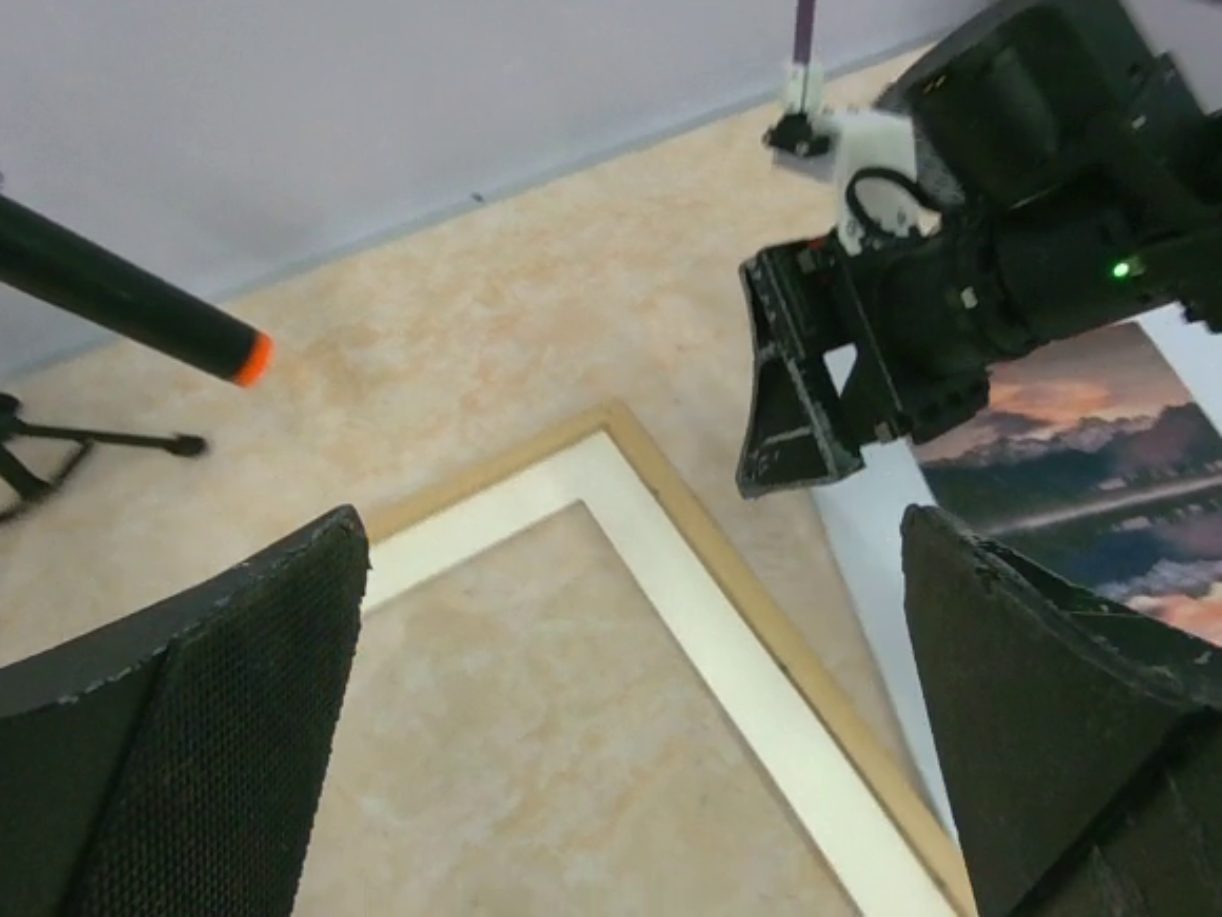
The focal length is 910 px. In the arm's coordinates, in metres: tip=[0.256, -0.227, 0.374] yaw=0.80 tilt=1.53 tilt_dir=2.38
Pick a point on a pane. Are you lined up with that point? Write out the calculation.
Pane: at (548, 785)
Where the gripper would land if lowered straight down: (638, 910)
Offset right in the image ≈ -0.047 m
Offset up in the image ≈ 0.057 m
Image right, in the arm's axes = (cos(yaw), sin(yaw)) = (cos(0.80), sin(0.80)) = (0.697, 0.717)
Image up, in the arm's axes = (-sin(yaw), cos(yaw)) = (-0.717, 0.697)
Move = offset right · image right + offset up · image up = -0.047 · (0.697, 0.717) + 0.057 · (-0.717, 0.697) = (-0.074, 0.006) m
Target = tip + move = (0.256, -0.227) + (-0.074, 0.006) = (0.182, -0.221) m
Distance to move = √((-0.074)² + 0.006²) = 0.074 m
Lined up (within 0.02 m)? 0.074 ≥ 0.02, so no
